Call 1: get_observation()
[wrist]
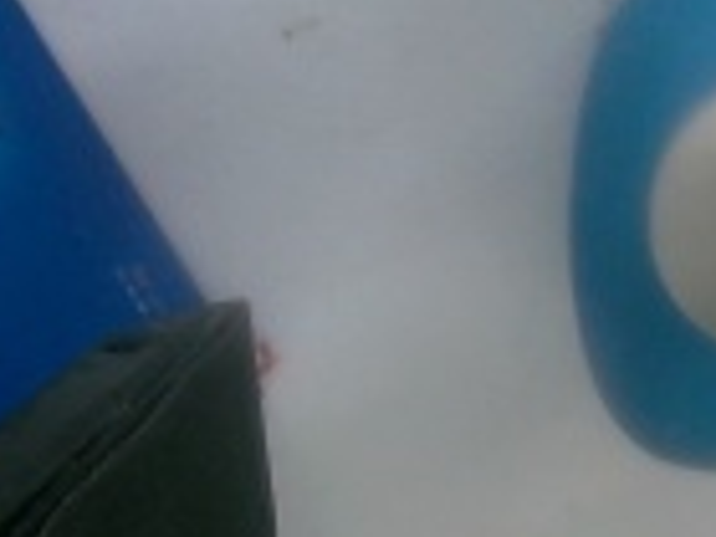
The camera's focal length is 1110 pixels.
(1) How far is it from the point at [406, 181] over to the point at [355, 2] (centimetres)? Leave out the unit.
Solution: 5.1
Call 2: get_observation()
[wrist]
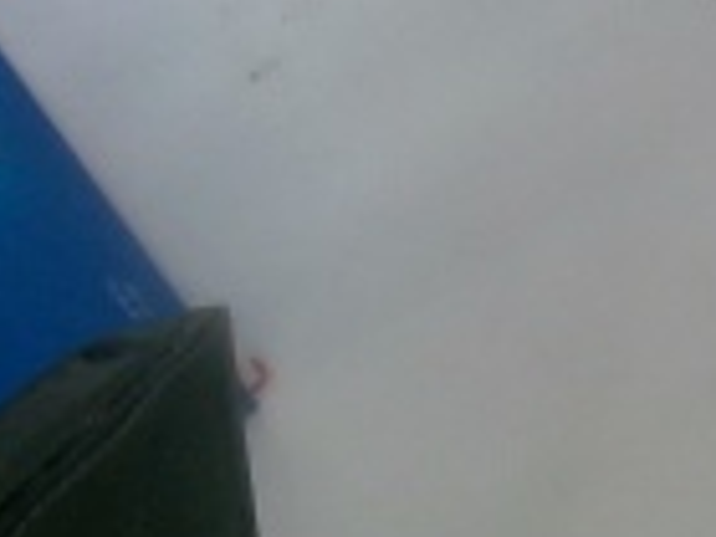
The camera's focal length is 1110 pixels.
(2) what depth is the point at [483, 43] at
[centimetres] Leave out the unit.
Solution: 34.4
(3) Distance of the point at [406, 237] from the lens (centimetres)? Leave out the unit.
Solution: 35.3
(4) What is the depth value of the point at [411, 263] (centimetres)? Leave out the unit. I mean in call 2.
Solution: 35.3
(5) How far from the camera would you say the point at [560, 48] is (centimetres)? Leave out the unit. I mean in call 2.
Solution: 33.8
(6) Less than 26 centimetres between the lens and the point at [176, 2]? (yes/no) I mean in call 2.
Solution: no
